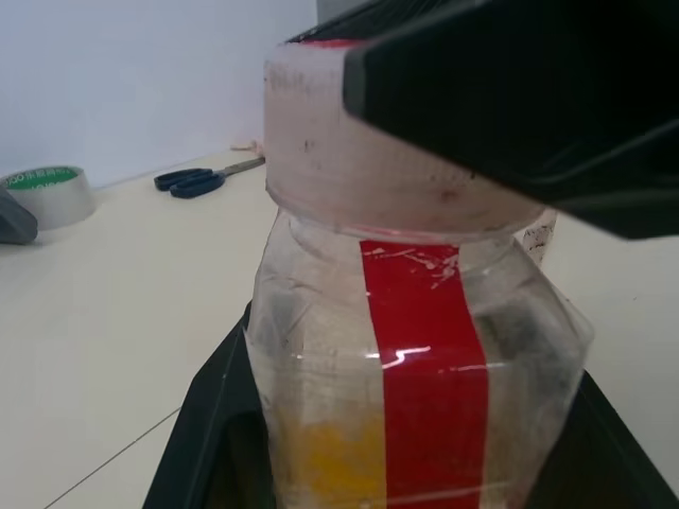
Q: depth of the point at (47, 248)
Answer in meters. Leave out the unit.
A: 0.398
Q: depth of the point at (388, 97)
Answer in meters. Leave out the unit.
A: 0.061
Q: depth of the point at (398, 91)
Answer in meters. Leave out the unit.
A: 0.061
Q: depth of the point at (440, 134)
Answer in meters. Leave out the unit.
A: 0.060
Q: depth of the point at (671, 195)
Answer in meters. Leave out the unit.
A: 0.058
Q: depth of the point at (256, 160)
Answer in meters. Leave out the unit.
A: 0.623
